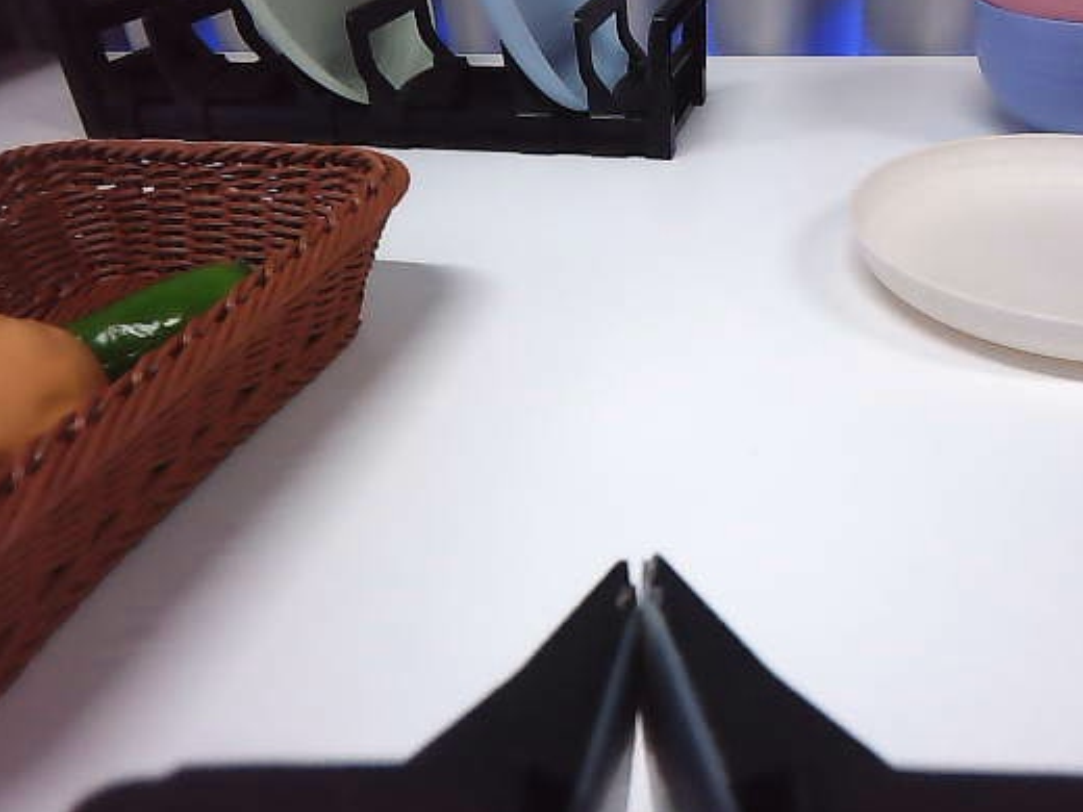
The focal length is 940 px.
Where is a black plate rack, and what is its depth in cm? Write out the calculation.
Position in the image: (173, 88)
Endpoints: (65, 73), (705, 66)
Span in the image = sqrt((705 - 65)**2 + (73 - 66)**2) = 640 px
Actual span ~ 42.7 cm
Distance = focal length * actual span / span in the image = 940 * 42.7 / 640 = 62.7 cm
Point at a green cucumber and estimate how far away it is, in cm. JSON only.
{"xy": [136, 323], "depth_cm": 32.7}
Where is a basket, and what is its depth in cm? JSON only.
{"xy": [67, 223], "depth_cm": 42.2}
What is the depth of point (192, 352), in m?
0.262
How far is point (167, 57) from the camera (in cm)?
64.2
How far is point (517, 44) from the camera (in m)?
0.519
